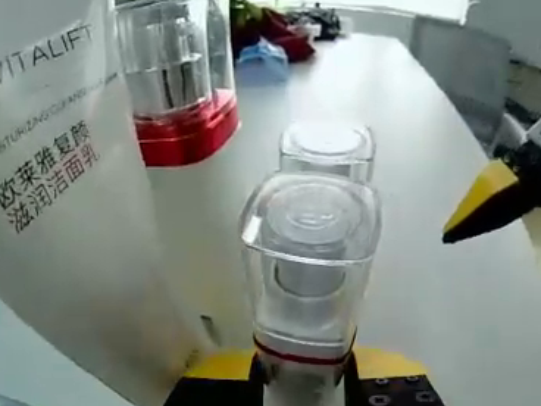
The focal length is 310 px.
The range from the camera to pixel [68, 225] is 1.8 in.
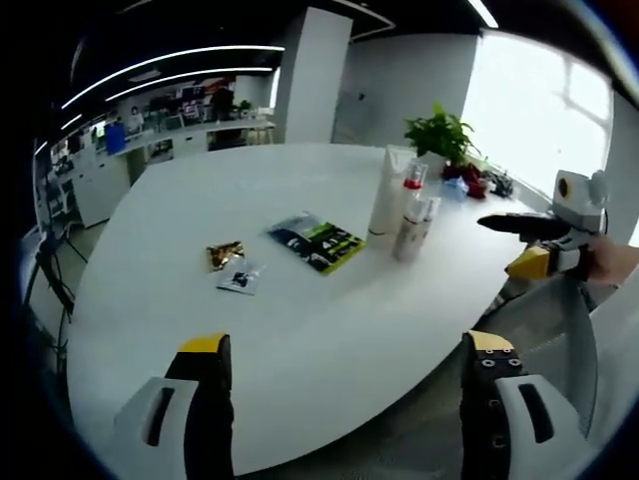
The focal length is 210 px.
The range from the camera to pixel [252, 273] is 11.5 in.
